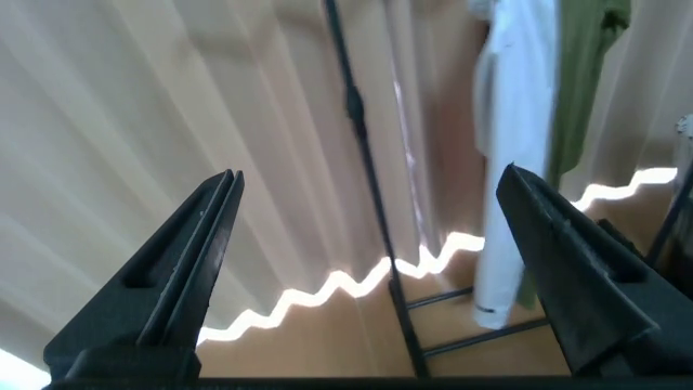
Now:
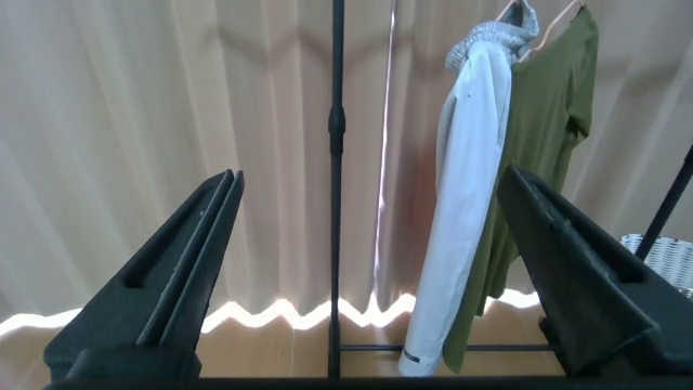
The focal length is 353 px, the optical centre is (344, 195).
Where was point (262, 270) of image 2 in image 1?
[309, 255]
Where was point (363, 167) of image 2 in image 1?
[383, 130]
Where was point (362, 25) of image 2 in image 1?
out of view
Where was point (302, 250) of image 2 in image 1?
[343, 227]
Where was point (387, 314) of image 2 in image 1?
[441, 259]
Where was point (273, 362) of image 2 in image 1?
[347, 334]
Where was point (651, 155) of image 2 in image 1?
out of view
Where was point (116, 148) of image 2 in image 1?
[130, 190]
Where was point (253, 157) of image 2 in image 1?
[268, 155]
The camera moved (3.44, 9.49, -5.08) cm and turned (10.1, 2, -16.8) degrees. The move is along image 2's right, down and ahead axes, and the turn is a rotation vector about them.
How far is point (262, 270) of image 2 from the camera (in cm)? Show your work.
In image 1: (309, 255)
Lens distortion: small
With the camera's turn undone = (309, 255) rotated by (-10.1, -2, 16.8) degrees = (269, 306)
Shift in y = 306 - 270 = 36 px
Pixels from centre = 306 - 195 = 111 px
Depth = (focal length * move down - pixels from centre * move ahead) / shift = (353 * 9.49 - 111 * (-5.08)) / 36 = (3349.97 - (-563.88)) / 36 = 3913.85 / 36 = 108.7 cm
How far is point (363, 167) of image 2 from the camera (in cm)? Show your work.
In image 1: (383, 130)
Lens distortion: small
With the camera's turn undone = (383, 130) rotated by (-10.1, -2, 16.8) degrees = (378, 204)
Shift in y = 204 - 167 = 37 px
Pixels from centre = 204 - 195 = 9 px
Depth = (focal length * move down - pixels from centre * move ahead) / shift = (353 * 9.49 - 9 * (-5.08)) / 37 = (3349.97 - (-45.72)) / 37 = 3395.69 / 37 = 91.8 cm
